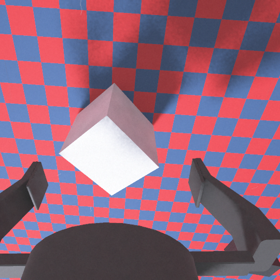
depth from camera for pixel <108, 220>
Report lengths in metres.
About 0.296 metres from the camera.
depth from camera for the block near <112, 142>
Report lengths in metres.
About 0.151 metres from the camera.
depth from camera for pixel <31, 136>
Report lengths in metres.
About 0.219 metres from the camera.
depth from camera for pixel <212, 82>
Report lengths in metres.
About 0.193 metres from the camera.
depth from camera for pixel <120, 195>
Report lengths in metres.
About 0.269 metres from the camera.
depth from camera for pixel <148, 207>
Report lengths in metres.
About 0.282 metres from the camera.
